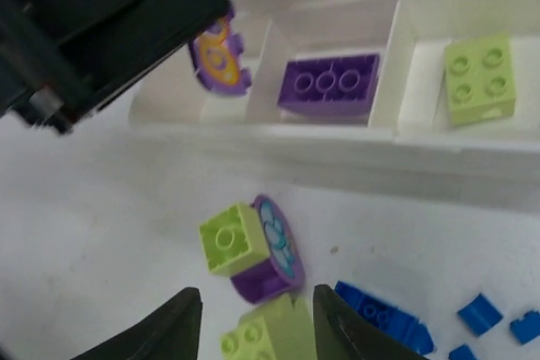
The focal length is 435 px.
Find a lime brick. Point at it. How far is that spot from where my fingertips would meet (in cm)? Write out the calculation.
Where the fingertips would meet: at (256, 295), depth ≈ 14.9 cm
Lime brick: at (480, 77), depth ≈ 22.2 cm
Forward = object depth - fingertip depth = 22.2 - 14.9 = 7.3 cm
Right of the fingertips ≈ 11.3 cm
Down from the fingertips ≈ -10.3 cm
Distance = sqrt(forward^2 + right^2 + down^2) = sqrt(7.3^2 + 11.3^2 + (-10.3)^2) = 16.9 cm
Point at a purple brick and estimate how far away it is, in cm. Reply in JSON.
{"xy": [331, 85], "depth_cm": 26.4}
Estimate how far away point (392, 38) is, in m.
0.234
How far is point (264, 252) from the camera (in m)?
0.243
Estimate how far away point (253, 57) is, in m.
0.335
